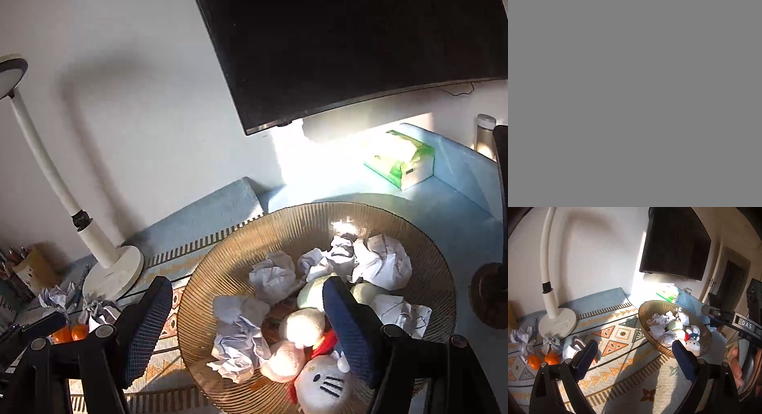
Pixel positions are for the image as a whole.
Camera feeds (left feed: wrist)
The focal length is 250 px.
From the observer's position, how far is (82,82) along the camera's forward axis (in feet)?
1.125

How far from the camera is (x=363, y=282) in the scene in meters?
0.231

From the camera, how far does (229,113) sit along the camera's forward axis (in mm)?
438

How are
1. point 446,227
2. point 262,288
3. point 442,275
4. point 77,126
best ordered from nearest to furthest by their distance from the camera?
point 442,275 < point 262,288 < point 446,227 < point 77,126

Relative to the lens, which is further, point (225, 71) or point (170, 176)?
point (170, 176)

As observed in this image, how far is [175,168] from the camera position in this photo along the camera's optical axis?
18.43 inches

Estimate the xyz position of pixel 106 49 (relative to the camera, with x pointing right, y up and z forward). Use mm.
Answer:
(-261, 286, 327)

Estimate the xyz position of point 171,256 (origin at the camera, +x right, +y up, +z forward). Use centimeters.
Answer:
(-15.3, -9.2, 44.2)

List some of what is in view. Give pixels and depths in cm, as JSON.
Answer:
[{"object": "ribbed amber bowl", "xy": [243, 243], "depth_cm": 31.3}, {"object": "pencil holder", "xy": [34, 270], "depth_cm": 41.4}, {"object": "green tissue pack", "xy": [401, 162], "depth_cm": 36.4}, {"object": "white cat plush", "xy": [324, 386], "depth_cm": 13.8}, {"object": "dark screen", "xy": [356, 15], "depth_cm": 28.9}]

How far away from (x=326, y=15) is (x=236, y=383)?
469mm

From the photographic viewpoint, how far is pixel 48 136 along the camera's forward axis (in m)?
0.368

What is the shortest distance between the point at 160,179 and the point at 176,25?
29.9cm

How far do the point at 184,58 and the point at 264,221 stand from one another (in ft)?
1.030

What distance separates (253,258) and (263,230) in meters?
0.039

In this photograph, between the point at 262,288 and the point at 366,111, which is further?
the point at 366,111

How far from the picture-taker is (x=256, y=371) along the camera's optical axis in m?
0.189

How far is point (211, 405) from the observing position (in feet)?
0.659

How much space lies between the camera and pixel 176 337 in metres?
0.290
